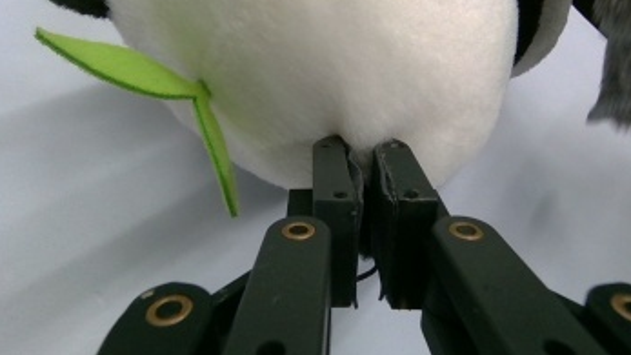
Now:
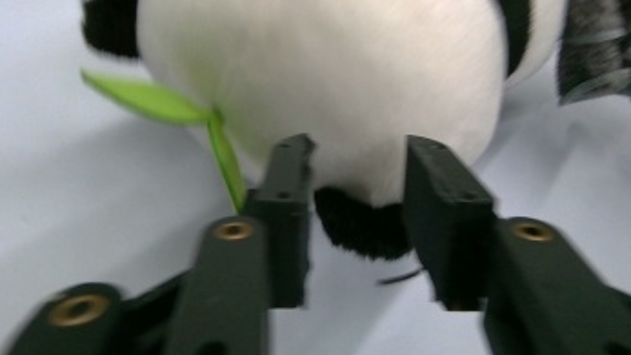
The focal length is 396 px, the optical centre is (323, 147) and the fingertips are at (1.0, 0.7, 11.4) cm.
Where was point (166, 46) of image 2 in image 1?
[143, 1]
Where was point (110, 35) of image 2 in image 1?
out of view
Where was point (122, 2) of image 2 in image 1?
out of view
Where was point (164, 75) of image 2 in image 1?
[140, 37]
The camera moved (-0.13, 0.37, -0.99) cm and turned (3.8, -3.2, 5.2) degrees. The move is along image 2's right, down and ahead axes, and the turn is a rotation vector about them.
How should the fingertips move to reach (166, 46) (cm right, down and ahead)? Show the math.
Match in image 1: (143, 1)
Lens distortion: small
Without the rotation = (143, 1) rotated by (-3.8, 3.2, -5.2) degrees = (162, 48)
Shift in x = 162 - 166 = -4 px, too small to triangulate
Depth: about 11.8 cm
Right of the camera = (x - centre x) * depth / focal length = (166 - 323) * 11.8 / 396 = -4.7 cm
Down from the camera = (y - centre y) * depth / focal length = (46 - 147) * 11.8 / 396 = -3.0 cm
From the fingertips = (right, down, depth) - fingertips = (-4.7, -3.0, 11.8) - (1.0, 0.7, 11.4) = (-5.7, -3.7, 0.4) cm
Would the fingertips close on that exact spot? no
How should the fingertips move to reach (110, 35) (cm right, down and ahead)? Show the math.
Match in image 1: out of view, so can't triangulate
Depth: about 13.2 cm
Right of the camera = (x - centre x) * depth / focal length = (110 - 323) * 13.2 / 396 = -7.1 cm
Down from the camera = (y - centre y) * depth / focal length = (35 - 147) * 13.2 / 396 = -3.7 cm
From the fingertips = (right, down, depth) - fingertips = (-7.1, -3.7, 13.2) - (1.0, 0.7, 11.4) = (-8.1, -4.4, 1.8) cm
Would the fingertips close on that exact spot? no
